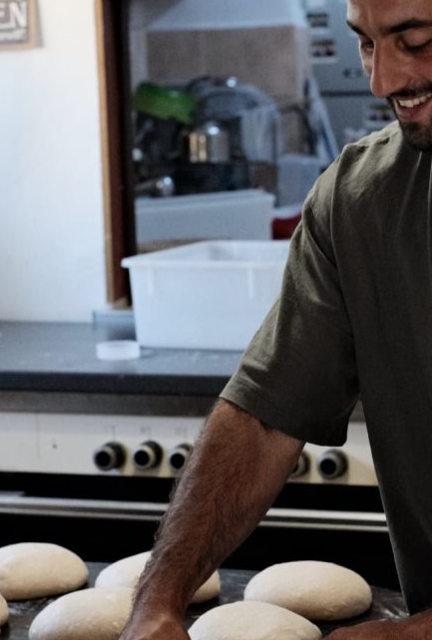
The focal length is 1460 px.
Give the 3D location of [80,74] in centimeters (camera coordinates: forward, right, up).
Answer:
(343, -32, 57)

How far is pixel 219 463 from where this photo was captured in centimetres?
177

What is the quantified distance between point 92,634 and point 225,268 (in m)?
1.43

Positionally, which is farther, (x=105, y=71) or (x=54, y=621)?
(x=105, y=71)

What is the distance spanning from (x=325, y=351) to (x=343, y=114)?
1734 millimetres

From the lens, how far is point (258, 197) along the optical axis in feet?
11.5

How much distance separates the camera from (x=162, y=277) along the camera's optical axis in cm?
305

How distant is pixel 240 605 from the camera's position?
1.69 meters

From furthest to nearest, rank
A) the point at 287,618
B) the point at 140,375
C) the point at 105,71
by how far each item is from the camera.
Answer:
the point at 105,71, the point at 140,375, the point at 287,618

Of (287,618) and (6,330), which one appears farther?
(6,330)

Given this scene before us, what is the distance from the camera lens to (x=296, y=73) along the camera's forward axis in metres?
3.48

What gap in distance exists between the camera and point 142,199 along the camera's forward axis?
138 inches

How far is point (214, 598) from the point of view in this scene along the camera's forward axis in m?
1.82

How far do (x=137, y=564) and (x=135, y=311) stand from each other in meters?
1.23

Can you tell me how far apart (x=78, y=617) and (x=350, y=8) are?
738 mm

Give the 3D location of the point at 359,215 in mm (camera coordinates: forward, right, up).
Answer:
(1759, 172, 125)

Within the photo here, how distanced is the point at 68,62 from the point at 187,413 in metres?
1.05

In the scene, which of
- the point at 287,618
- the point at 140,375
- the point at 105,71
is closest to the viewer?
the point at 287,618

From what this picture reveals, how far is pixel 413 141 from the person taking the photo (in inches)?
61.9

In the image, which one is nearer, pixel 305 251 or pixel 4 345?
pixel 305 251

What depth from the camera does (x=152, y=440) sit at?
9.28 ft

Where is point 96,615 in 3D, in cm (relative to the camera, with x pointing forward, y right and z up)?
(165, -14, -33)

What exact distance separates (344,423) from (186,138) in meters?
1.81
